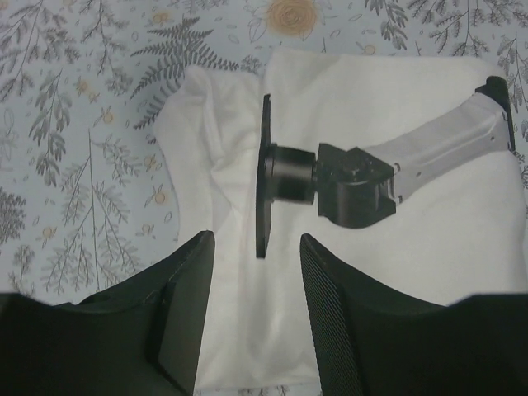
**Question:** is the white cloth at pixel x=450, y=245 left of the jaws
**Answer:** no

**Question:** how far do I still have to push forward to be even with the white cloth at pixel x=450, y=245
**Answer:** 2.9 cm

